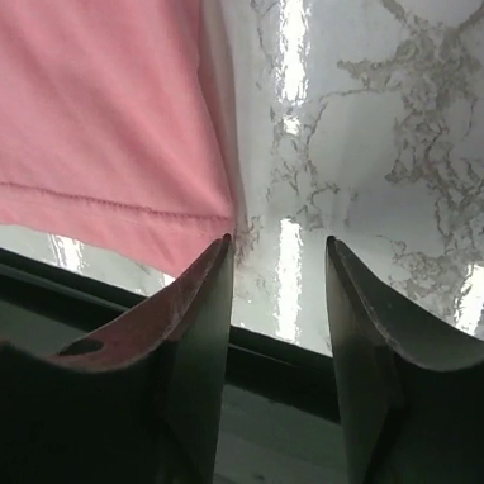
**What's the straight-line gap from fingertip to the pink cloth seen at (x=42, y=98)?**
Around 9.4 cm.

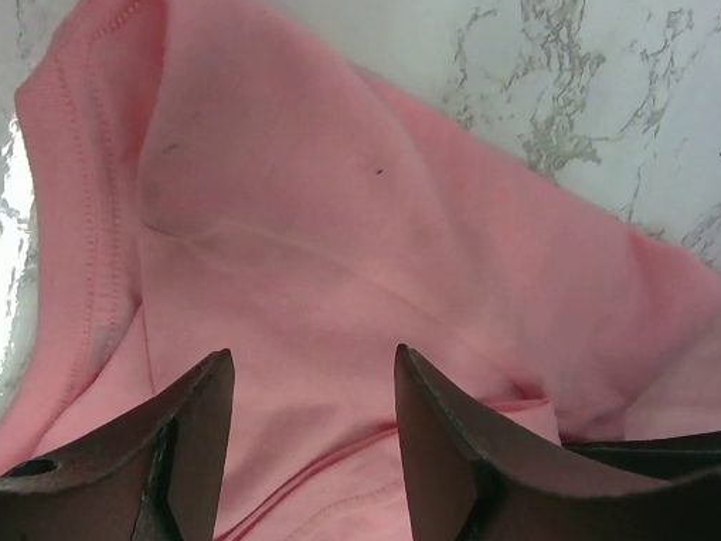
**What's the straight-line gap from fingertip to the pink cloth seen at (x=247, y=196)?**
Around 5.1 cm.

